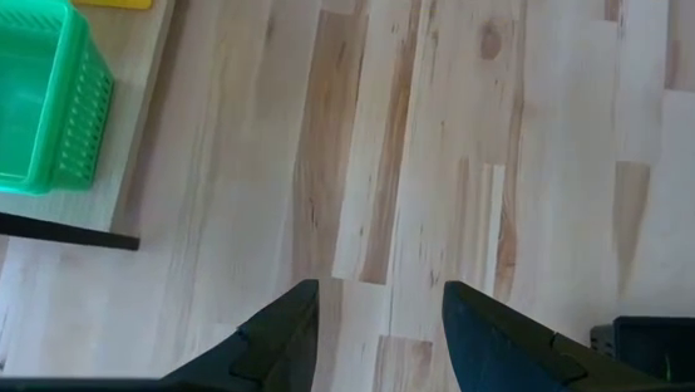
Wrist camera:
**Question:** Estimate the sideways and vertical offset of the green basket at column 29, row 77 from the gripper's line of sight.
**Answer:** Left 24.7 cm, up 6.0 cm

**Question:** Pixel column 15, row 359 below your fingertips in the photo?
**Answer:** Yes

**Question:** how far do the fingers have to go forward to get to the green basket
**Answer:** 21.7 cm

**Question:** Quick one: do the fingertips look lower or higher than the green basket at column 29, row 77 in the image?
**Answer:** Lower

